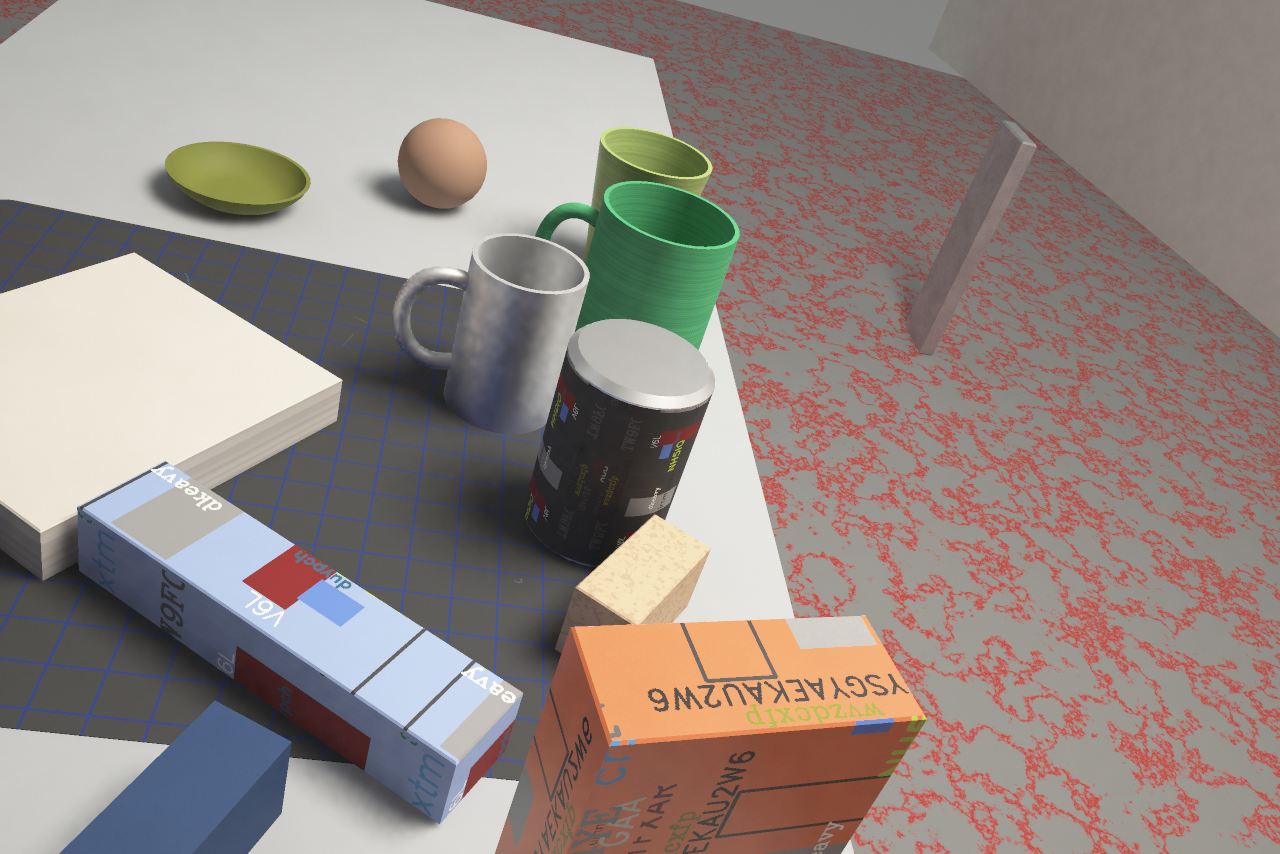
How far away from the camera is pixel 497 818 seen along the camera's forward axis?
429 mm

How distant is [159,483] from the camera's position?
0.472m

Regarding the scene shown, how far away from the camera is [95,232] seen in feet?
2.249

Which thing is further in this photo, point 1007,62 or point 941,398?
point 1007,62

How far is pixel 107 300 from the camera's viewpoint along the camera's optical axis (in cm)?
58.3

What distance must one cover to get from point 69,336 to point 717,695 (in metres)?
0.428

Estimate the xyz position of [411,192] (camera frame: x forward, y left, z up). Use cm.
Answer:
(82.0, 17.2, 17.6)

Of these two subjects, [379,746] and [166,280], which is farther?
[166,280]

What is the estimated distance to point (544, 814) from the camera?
0.963ft

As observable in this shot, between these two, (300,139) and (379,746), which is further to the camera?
(300,139)

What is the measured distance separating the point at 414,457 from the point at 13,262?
10.69 inches

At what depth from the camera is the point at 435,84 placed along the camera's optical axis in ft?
3.452

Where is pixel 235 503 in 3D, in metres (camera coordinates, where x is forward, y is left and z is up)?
(0.528, 0.196, -0.037)

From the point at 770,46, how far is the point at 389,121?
3.939 m

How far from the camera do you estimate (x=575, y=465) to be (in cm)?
52.6

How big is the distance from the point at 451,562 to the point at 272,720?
0.407 feet

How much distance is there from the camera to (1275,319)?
11.164 ft
